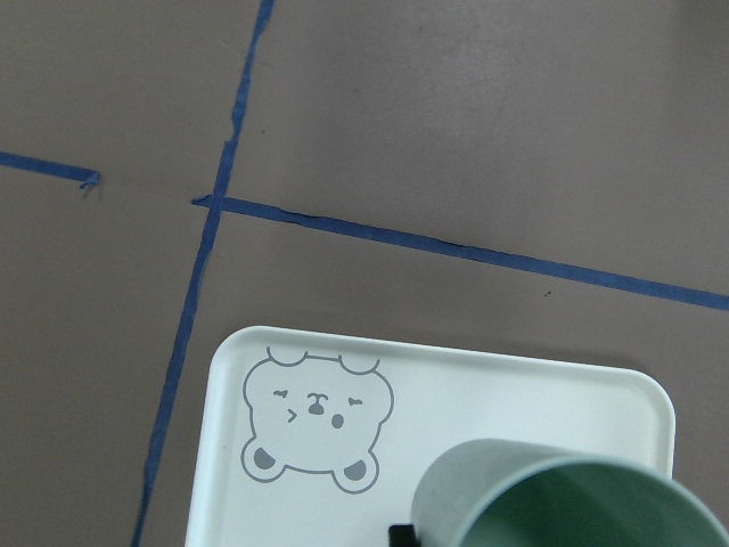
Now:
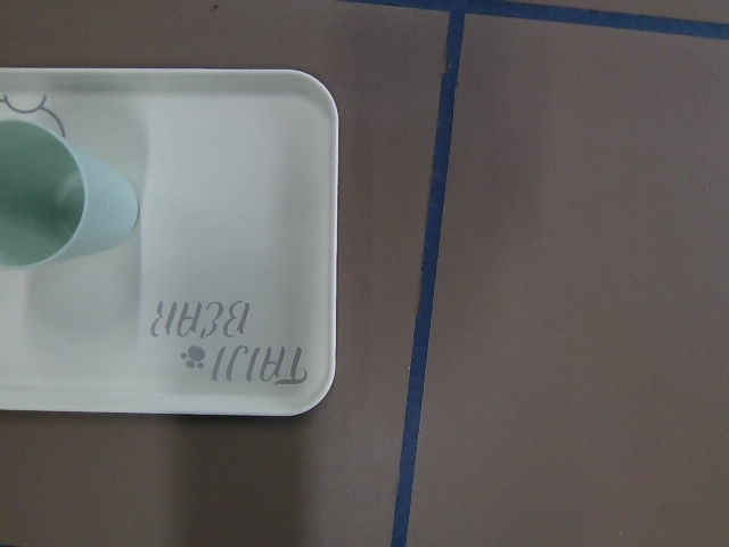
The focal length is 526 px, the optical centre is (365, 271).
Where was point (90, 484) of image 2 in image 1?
out of view
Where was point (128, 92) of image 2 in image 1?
[460, 367]
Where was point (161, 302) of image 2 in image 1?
out of view
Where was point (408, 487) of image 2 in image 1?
out of view
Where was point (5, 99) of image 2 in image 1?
[340, 360]
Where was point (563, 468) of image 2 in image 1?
out of view
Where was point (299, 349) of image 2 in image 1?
out of view
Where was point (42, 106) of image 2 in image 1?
[375, 370]
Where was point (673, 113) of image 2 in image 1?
out of view
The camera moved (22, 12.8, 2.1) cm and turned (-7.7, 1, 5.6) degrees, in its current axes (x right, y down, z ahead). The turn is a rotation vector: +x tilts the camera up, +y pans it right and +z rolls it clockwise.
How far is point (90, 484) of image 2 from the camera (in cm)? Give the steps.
Same point in image 1: out of view, so can't triangulate
Estimated depth ~ 35.9 cm
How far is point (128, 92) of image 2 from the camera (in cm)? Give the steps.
Same point in image 1: (460, 367)
Lens distortion: small
With the camera's turn undone = (460, 367) rotated by (7.7, -1, -5.6) degrees = (455, 286)
Parallax in x = 455 - 128 = 327 px
Pixels from centre = 455 - 365 = 90 px
Depth = (focal length * move right - pixels from centre * move ahead) / parallax = (526 * 22 - 90 * 2.1) / 327 = (11572 - 189) / 327 = 11383 / 327 = 34.8 cm
